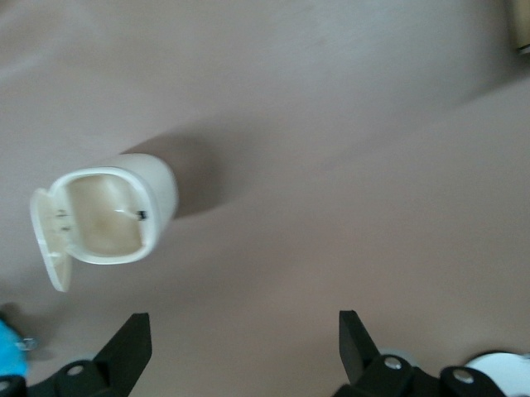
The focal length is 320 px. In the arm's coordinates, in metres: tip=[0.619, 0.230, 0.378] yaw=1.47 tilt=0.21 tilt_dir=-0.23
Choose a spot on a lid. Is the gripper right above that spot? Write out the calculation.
Lid: pixel (50, 236)
Going straight down, the gripper lands at: (269, 153)
Gap right in the image ≈ -0.264 m
Gap up in the image ≈ -0.063 m
Image right, in the arm's axes = (cos(yaw), sin(yaw)) = (cos(1.47), sin(1.47)) = (0.101, 0.995)
Image up, in the arm's axes = (-sin(yaw), cos(yaw)) = (-0.995, 0.101)
Move = gap right × image right + gap up × image up = -0.264 × (0.101, 0.995) + (-0.063) × (-0.995, 0.101) = (0.036, -0.269) m
New position = tip + move = (0.619, 0.230) + (0.036, -0.269) = (0.655, -0.039) m
Length of the move = √(0.036² + (-0.269)²) = 0.271 m
Lined up (within 0.02 m)? 0.271 ≥ 0.02, so no
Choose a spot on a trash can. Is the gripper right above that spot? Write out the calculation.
Trash can: pixel (103, 214)
Going straight down, the gripper lands at: (269, 153)
Gap right in the image ≈ -0.250 m
Gap up in the image ≈ -0.074 m
Image right, in the arm's axes = (cos(yaw), sin(yaw)) = (cos(1.47), sin(1.47)) = (0.101, 0.995)
Image up, in the arm's axes = (-sin(yaw), cos(yaw)) = (-0.995, 0.101)
Move = gap right × image right + gap up × image up = -0.250 × (0.101, 0.995) + (-0.074) × (-0.995, 0.101) = (0.048, -0.256) m
New position = tip + move = (0.619, 0.230) + (0.048, -0.256) = (0.667, -0.026) m
Length of the move = √(0.048² + (-0.256)²) = 0.260 m
Lined up (within 0.02 m)? 0.260 ≥ 0.02, so no
